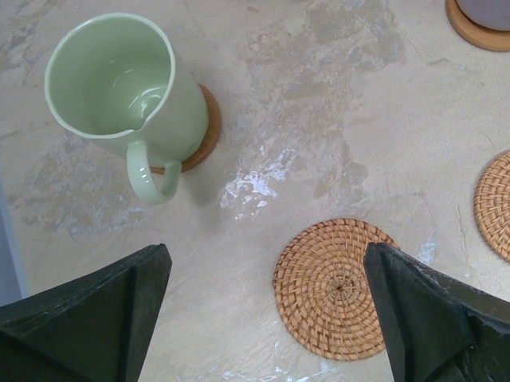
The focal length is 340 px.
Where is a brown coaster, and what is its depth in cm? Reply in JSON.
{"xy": [493, 40], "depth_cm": 28.5}
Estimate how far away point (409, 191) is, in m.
0.276
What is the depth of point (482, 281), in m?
0.259
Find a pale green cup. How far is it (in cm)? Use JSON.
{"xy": [123, 91], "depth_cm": 27.5}
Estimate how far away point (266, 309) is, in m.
0.272
